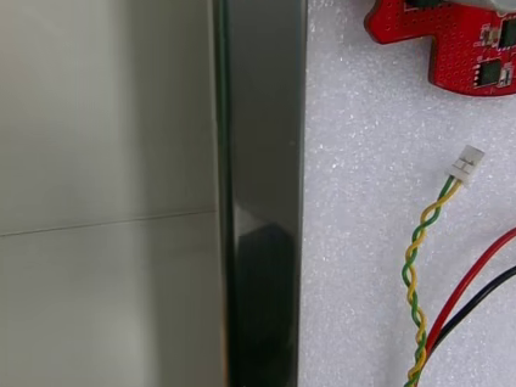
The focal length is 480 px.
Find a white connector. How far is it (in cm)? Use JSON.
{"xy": [470, 161], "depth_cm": 14.2}
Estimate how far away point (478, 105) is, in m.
0.138
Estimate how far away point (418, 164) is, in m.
0.139
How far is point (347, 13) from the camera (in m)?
0.116
